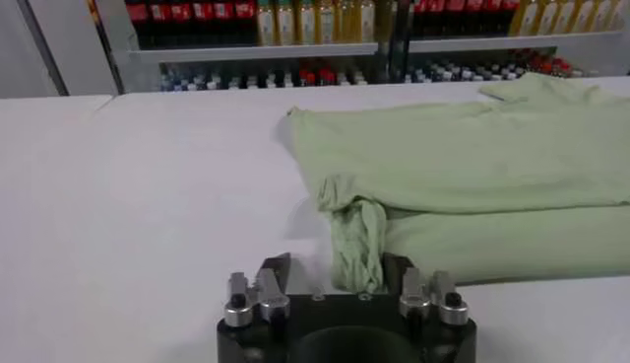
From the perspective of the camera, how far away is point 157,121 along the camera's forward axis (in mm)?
450

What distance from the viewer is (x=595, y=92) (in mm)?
519

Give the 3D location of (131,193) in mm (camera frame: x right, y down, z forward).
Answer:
(-180, 7, 315)

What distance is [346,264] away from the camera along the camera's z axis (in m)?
0.23

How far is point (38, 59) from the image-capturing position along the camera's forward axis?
1.68m

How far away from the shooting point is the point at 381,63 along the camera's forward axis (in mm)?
1206

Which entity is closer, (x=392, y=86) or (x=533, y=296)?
(x=533, y=296)

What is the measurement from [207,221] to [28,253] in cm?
13.7

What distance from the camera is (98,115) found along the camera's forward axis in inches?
18.38

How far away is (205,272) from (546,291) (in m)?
0.24

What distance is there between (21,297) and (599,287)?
1.304ft

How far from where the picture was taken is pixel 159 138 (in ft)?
1.34

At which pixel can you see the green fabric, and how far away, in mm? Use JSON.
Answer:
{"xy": [356, 242], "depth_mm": 247}

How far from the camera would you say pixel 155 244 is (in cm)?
26.1

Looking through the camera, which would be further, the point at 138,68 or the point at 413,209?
the point at 138,68

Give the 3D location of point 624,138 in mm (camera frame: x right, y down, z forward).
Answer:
(388, -60, 404)

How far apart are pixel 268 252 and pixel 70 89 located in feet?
6.85

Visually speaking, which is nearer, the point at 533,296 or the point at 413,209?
the point at 533,296
